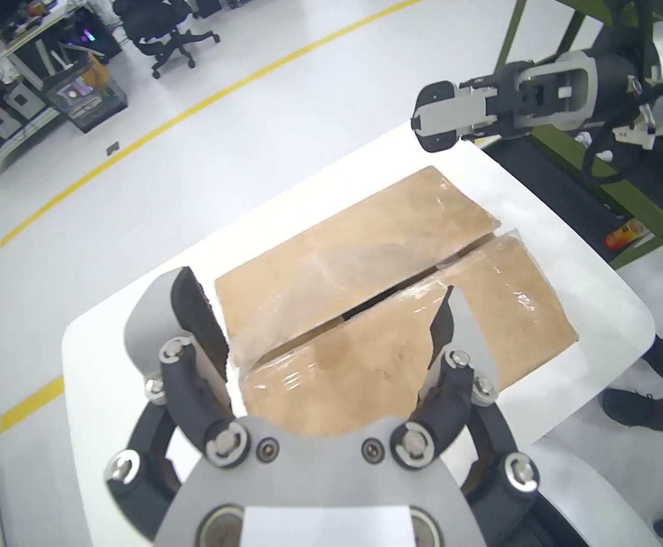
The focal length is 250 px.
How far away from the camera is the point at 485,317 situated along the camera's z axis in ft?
0.743

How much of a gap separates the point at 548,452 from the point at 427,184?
0.715 meters

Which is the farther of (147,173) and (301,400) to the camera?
(147,173)

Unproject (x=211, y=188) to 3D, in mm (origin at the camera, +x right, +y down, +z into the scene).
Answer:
(-667, -524, 1453)

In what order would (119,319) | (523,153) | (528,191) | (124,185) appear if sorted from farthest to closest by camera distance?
1. (124,185)
2. (523,153)
3. (119,319)
4. (528,191)

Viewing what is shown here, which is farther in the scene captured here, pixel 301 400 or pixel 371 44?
pixel 371 44

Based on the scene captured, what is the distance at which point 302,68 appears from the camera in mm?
1737

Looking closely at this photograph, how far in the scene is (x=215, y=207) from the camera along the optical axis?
1395 mm

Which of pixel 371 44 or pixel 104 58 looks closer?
pixel 371 44

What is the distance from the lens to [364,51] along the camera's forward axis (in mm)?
1691

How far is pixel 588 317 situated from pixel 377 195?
378 millimetres

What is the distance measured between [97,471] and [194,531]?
60.3cm

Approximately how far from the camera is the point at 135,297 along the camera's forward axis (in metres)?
0.523

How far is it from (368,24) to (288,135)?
1.290 m

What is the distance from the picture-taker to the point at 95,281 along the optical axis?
136.5 cm

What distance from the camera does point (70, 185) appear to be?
1.742 meters

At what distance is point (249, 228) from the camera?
20.83 inches

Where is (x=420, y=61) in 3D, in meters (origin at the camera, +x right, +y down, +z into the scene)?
(0.646, -1.418, 1.554)

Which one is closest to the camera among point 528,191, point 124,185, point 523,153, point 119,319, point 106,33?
point 528,191

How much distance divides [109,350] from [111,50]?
380.4cm

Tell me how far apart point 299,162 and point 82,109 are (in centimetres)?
204.7

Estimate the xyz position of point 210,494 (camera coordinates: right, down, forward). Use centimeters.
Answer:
(-2.5, 4.9, 5.2)

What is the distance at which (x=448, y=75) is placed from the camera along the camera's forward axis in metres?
1.462
